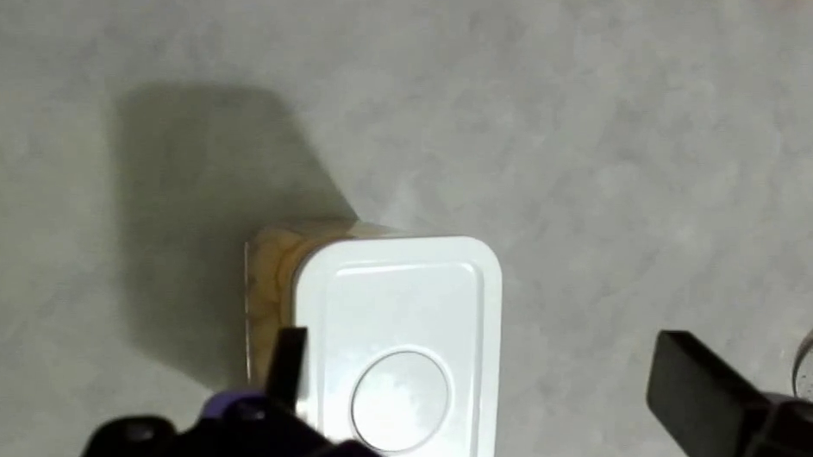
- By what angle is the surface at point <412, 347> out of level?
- 1 deg
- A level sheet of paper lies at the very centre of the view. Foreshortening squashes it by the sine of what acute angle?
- 65 deg
